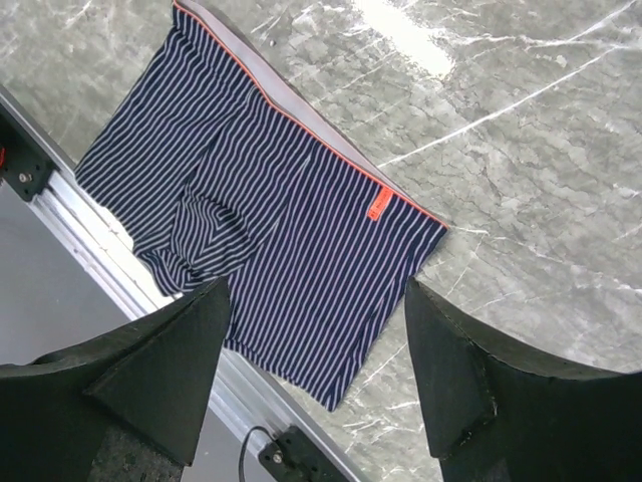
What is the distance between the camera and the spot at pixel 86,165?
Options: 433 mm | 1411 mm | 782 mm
433 mm
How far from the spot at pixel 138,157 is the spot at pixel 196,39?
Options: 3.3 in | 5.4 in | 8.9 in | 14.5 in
5.4 in
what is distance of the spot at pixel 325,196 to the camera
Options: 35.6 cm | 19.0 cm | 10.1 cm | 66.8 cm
35.6 cm
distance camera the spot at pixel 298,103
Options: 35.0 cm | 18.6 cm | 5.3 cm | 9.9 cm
35.0 cm
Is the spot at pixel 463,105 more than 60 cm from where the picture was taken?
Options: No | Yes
No
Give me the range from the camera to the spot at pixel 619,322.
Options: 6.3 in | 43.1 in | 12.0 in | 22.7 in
12.0 in
